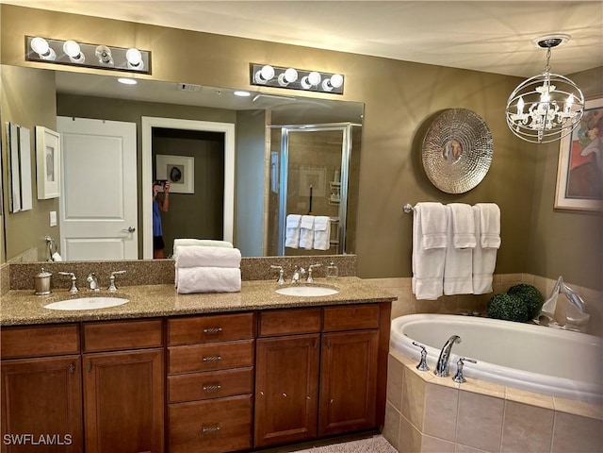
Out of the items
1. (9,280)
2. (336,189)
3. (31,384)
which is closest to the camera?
(31,384)

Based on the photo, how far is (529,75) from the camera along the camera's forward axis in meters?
3.11

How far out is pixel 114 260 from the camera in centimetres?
235

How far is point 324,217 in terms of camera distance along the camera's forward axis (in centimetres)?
280

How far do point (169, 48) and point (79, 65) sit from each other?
1.59ft

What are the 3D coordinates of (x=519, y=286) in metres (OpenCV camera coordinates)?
(1.67, 0.46, 3.12)

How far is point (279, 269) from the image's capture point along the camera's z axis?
8.75 feet

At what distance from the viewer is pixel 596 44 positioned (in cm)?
231

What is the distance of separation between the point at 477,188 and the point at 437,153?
0.47 metres

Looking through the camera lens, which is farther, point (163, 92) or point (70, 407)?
point (163, 92)

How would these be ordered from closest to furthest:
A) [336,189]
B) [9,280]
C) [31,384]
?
1. [31,384]
2. [9,280]
3. [336,189]

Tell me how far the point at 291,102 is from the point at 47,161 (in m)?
1.45

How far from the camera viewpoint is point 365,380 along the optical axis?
2383 mm

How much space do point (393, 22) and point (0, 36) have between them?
202 centimetres

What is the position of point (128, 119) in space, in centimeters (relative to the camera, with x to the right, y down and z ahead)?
(-100, -62, 234)

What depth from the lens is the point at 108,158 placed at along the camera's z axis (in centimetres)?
233

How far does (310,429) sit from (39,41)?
2.53m

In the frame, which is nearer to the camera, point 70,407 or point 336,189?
point 70,407

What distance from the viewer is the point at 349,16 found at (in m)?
2.10

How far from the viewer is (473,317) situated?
298 cm

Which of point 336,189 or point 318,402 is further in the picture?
point 336,189

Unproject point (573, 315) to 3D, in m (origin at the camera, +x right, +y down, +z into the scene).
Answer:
(1.75, 0.57, 2.62)

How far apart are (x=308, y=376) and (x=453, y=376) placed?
771 millimetres
